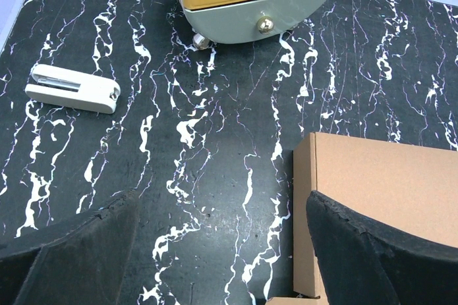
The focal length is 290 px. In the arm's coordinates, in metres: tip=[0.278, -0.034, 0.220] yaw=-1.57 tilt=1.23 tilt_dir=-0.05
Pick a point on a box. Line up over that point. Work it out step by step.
Box: at (432, 191)
Going straight down, the gripper lands at: (196, 233)
Gap right in the image ~ 0.274 m
Gap up in the image ~ 0.047 m
Image right, in the arm's axes = (cos(yaw), sin(yaw)) = (cos(-1.57), sin(-1.57)) = (0.001, -1.000)
Image up, in the arm's axes = (-sin(yaw), cos(yaw)) = (1.000, 0.001)
Move = gap right * image right + gap up * image up = 0.274 * (0.001, -1.000) + 0.047 * (1.000, 0.001) = (0.047, -0.274) m
New position = tip + move = (0.278, -0.034) + (0.047, -0.274) = (0.325, -0.308) m
Length of the move = sqrt(0.047**2 + (-0.274)**2) = 0.278 m
Lined up to begin with (within 0.02 m)? 0.278 >= 0.02, so no
